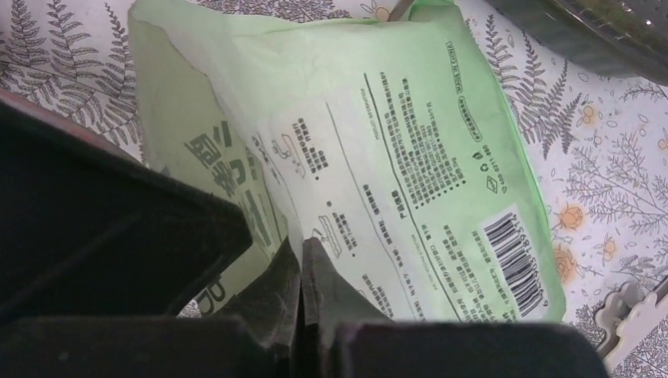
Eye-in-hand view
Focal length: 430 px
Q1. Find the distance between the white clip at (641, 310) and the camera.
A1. 35.3 centimeters

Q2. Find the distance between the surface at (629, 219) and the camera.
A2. 36.1 centimeters

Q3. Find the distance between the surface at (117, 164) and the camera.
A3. 8.4 centimeters

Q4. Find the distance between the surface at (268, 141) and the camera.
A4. 17.3 centimeters

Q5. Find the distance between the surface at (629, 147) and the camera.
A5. 35.9 centimeters

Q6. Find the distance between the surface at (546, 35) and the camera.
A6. 31.3 centimeters

